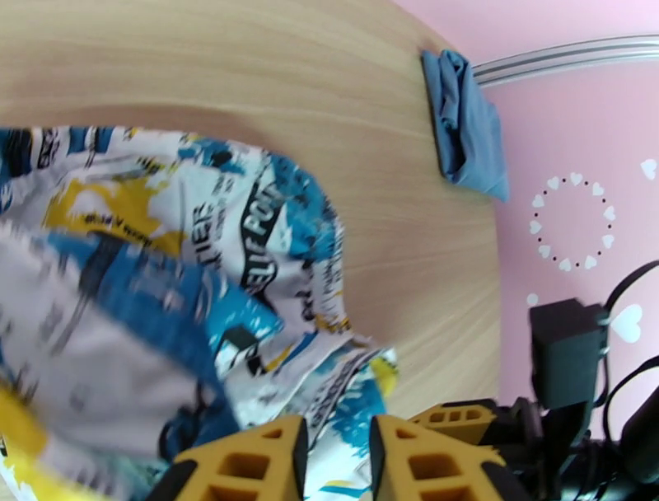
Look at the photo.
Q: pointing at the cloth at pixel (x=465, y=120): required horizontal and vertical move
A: 157 millimeters to the right, then 59 millimeters up
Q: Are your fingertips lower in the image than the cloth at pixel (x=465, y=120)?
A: yes
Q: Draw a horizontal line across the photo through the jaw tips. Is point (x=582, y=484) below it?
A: yes
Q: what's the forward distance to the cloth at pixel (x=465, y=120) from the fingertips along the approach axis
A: 343 millimeters
